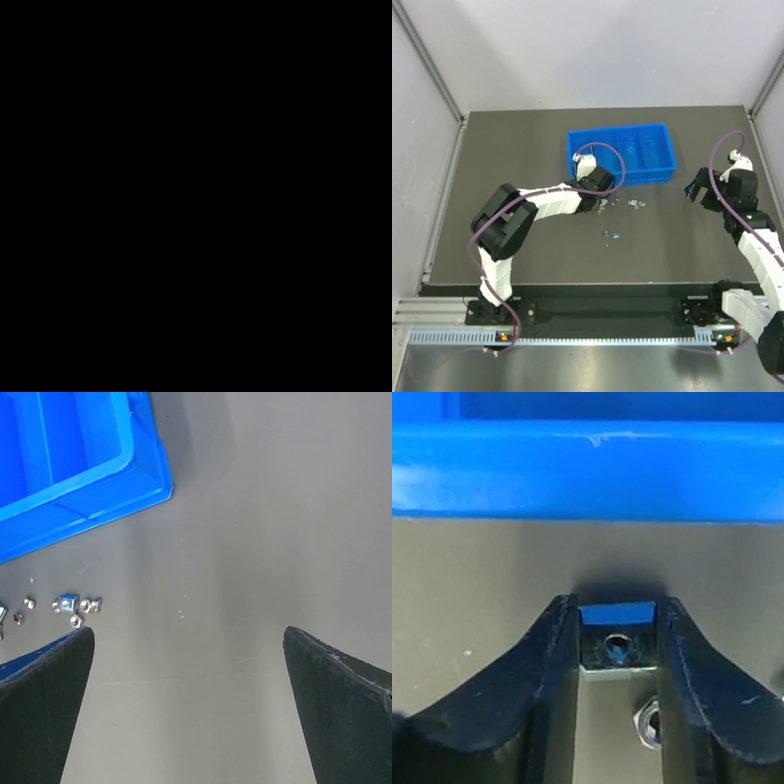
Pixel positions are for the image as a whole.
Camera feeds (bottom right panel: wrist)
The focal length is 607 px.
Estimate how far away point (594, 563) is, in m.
0.152
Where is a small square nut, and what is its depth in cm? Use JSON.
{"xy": [617, 651], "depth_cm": 14.3}
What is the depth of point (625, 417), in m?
0.144
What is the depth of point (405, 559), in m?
0.153
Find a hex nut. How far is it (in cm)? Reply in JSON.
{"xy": [648, 722], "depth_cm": 15.3}
